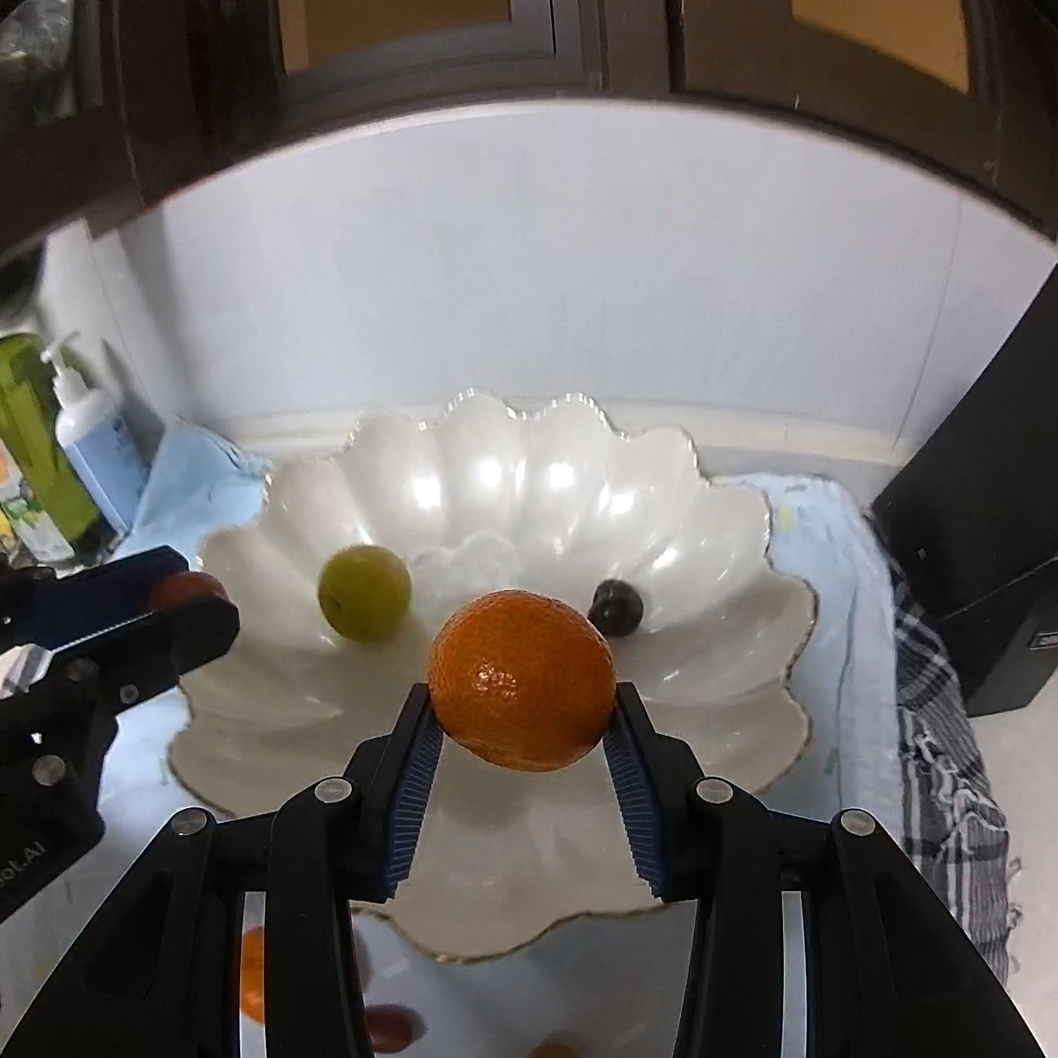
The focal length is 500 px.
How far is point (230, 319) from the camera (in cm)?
27.2
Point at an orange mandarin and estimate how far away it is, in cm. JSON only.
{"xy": [522, 680], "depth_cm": 9.9}
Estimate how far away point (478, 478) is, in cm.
29.9
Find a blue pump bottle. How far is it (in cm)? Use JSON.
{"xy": [97, 456], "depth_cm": 28.3}
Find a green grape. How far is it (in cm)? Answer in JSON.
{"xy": [363, 591], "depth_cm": 22.8}
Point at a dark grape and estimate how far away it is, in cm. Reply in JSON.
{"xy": [618, 607], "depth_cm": 23.5}
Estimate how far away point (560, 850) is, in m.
0.17
